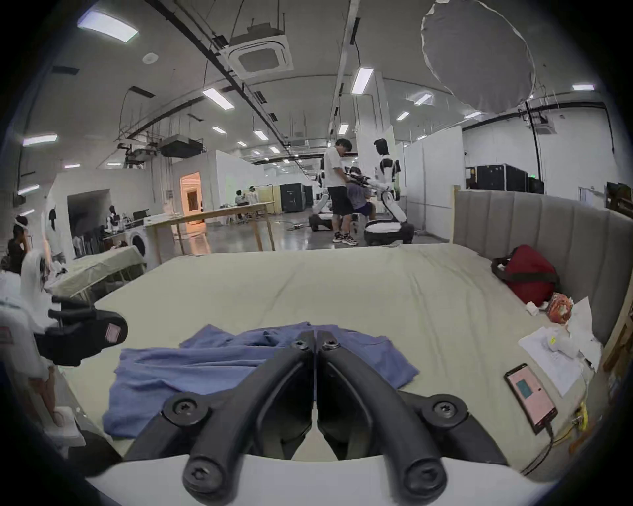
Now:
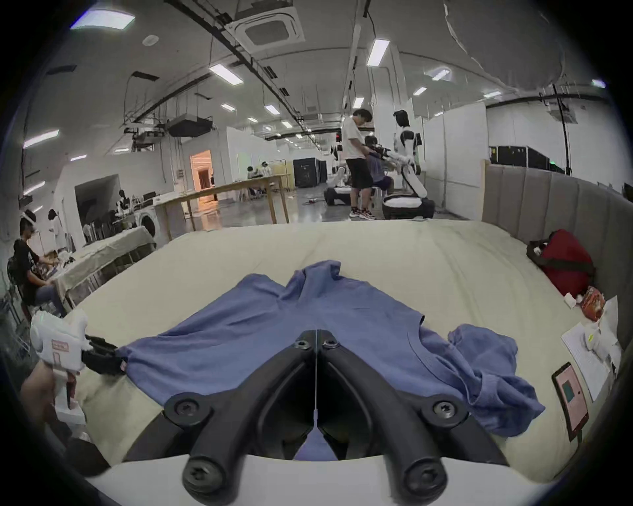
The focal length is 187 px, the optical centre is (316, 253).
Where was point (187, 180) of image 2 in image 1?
[176, 201]
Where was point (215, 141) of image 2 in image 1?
[205, 163]
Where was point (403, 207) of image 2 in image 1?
[383, 232]
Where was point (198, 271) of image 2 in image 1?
[192, 292]
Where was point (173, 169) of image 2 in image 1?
[163, 189]
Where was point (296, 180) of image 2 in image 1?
[282, 205]
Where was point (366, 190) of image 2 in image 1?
[348, 216]
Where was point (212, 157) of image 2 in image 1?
[201, 179]
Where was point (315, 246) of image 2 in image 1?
[294, 273]
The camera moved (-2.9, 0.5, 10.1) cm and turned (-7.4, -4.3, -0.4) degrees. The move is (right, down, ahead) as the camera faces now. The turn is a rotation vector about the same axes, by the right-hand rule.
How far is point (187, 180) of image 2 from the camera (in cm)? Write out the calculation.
In image 1: (176, 201)
Lens distortion: too large to triangulate
Depth by eye ≈ 623.9 cm
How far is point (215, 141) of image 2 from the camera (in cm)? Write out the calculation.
In image 1: (205, 163)
Lens distortion: too large to triangulate
Depth by eye ≈ 560.3 cm
